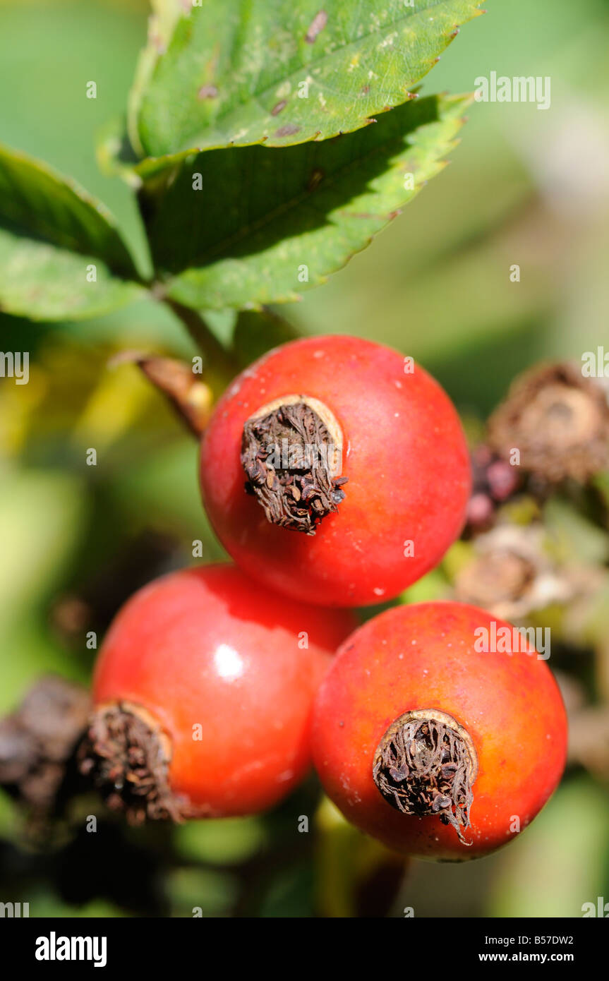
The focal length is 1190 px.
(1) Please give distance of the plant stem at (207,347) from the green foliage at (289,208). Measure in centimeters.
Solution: 1.1 centimetres
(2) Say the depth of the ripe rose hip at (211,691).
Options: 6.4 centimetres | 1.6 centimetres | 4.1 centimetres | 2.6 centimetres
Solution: 6.4 centimetres
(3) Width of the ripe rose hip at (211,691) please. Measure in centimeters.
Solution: 1.3 centimetres
